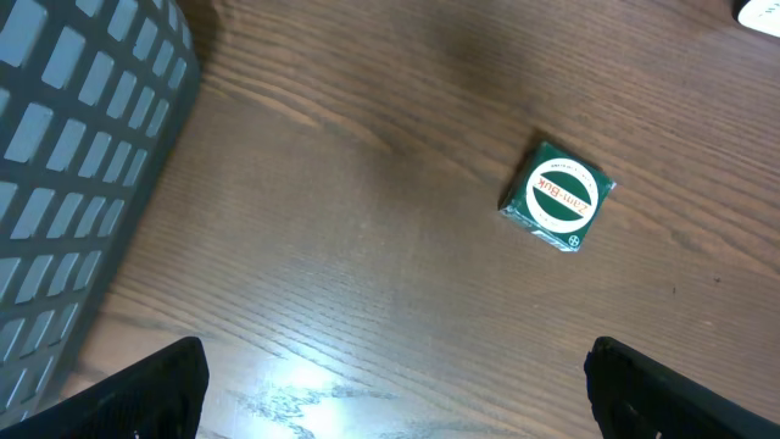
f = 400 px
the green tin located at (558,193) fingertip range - 0.243 m
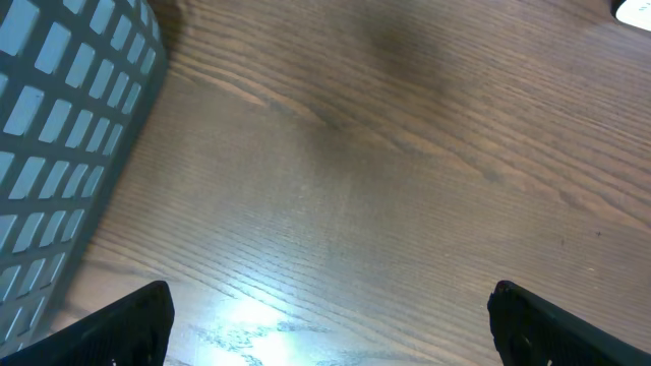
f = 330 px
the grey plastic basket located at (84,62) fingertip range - 0.209 m
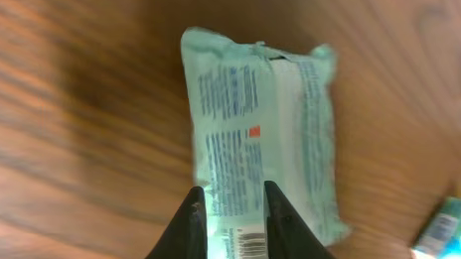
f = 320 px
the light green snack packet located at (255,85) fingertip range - 0.057 m
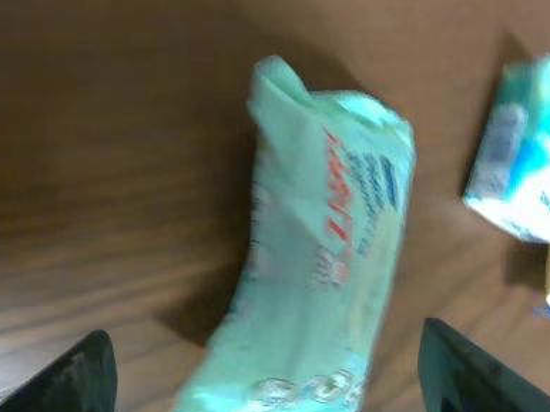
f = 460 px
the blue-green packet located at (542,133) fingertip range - 0.179 m
